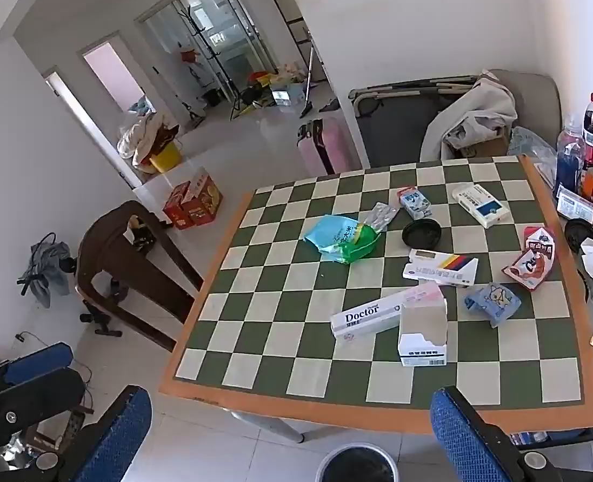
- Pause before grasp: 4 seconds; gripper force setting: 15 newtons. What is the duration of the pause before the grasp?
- 4 seconds
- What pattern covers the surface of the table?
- The table surface has a checkered pattern of dark green and off-white squares.
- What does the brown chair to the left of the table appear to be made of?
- Dark brown wood
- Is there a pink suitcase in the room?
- Yes, a pink suitcase stands on the floor beyond the table.
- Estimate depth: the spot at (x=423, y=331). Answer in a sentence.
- The camera is 476 millimetres from the spot at (x=423, y=331).
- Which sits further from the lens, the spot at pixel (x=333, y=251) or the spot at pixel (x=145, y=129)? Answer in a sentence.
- The spot at pixel (x=145, y=129) sits farther back.
